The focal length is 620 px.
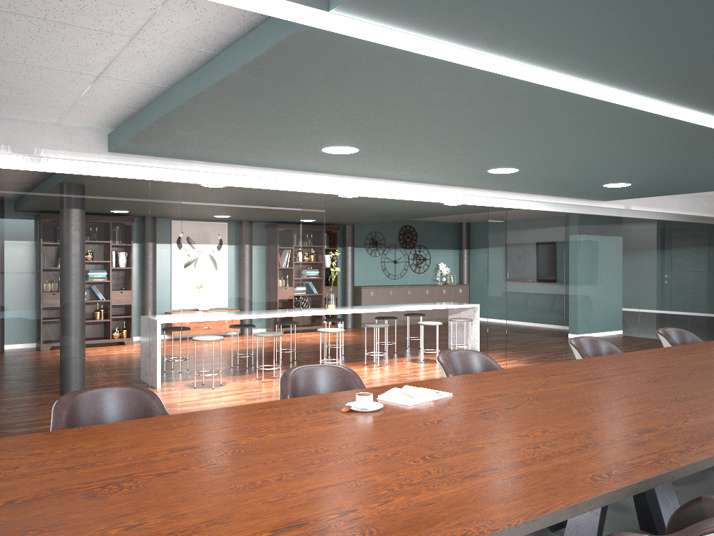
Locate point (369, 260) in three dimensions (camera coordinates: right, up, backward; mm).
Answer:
(268, 152, -12855)

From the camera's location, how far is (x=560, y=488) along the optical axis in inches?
60.6

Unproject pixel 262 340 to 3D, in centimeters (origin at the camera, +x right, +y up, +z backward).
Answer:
(-77, -60, -506)

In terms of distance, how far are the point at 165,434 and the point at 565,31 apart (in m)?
1.86

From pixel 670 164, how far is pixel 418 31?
347 centimetres

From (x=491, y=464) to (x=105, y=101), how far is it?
2972mm

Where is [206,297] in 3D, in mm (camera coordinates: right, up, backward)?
(-1163, -229, -4785)

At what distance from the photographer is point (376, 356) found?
8.45m

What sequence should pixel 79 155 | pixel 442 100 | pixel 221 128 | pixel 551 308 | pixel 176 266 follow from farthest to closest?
pixel 551 308
pixel 176 266
pixel 79 155
pixel 221 128
pixel 442 100

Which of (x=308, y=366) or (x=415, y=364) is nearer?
(x=308, y=366)

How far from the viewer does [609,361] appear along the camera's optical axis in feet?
11.8

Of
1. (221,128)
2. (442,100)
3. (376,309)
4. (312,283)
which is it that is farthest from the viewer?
(376,309)

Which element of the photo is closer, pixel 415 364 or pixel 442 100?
pixel 442 100

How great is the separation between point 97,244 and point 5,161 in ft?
2.54

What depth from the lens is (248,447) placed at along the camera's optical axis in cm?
189

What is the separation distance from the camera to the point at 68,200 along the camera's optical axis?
4.23m

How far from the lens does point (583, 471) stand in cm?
167

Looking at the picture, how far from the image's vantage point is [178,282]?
15.3 ft

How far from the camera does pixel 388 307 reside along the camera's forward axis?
812cm

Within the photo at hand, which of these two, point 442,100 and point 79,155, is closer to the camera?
point 442,100

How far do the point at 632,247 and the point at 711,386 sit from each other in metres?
5.61

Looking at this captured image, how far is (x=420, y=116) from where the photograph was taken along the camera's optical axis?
3.22 m

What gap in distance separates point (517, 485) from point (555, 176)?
13.9 ft
